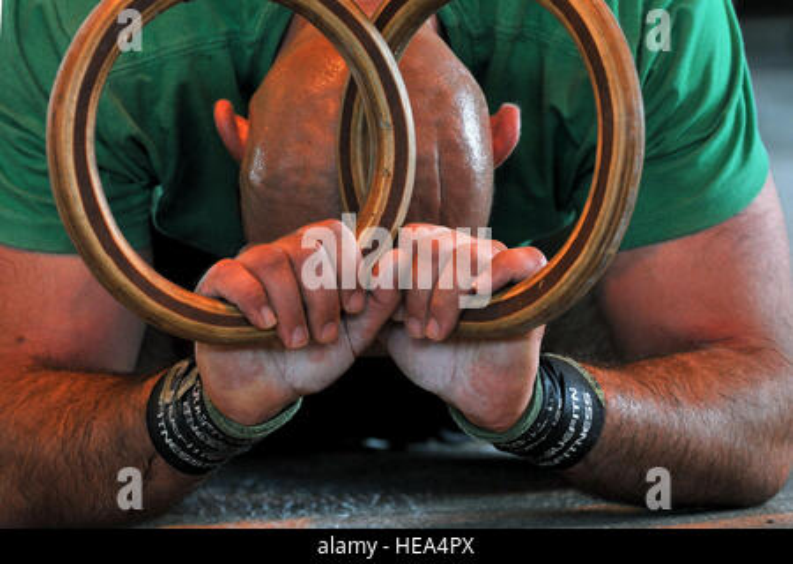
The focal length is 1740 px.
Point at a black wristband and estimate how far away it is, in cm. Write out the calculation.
Pixel: (198, 423)
Edges: (148, 404), (251, 446)
Apparent size = √((251 - 148)² + (446 - 404)²) = 111 px
Physical size ≈ 7.2 cm
Depth = focal length × physical size / apparent size = 1740 × 7.2 / 111 = 112.9 cm
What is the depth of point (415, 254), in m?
0.994
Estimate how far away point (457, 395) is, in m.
1.069
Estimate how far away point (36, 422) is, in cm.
122.9
